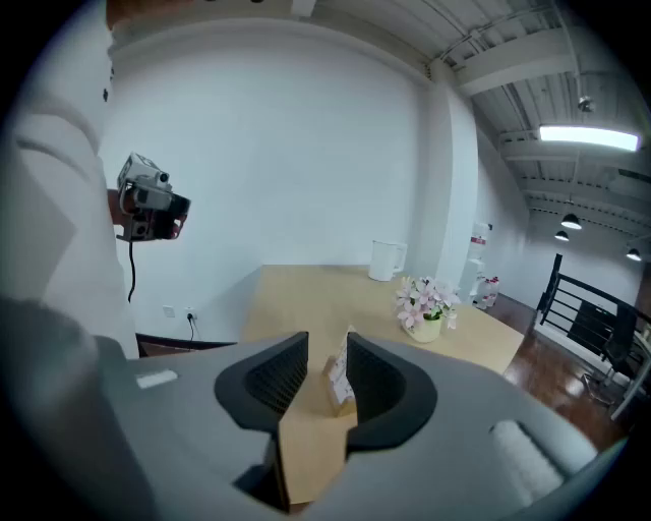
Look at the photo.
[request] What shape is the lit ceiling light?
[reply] A long rectangle
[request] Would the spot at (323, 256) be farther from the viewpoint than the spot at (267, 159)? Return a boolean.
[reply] True
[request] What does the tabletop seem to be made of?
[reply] Light wood or wood laminate
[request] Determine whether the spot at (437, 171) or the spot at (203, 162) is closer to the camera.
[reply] The spot at (203, 162) is closer.
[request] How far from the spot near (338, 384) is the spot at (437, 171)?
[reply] Straight line: 155.1 centimetres.
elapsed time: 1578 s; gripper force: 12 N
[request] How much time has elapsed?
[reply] 1578 s
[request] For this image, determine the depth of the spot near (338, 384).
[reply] 24.7 centimetres.
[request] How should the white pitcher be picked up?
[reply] By its handle, kept upright
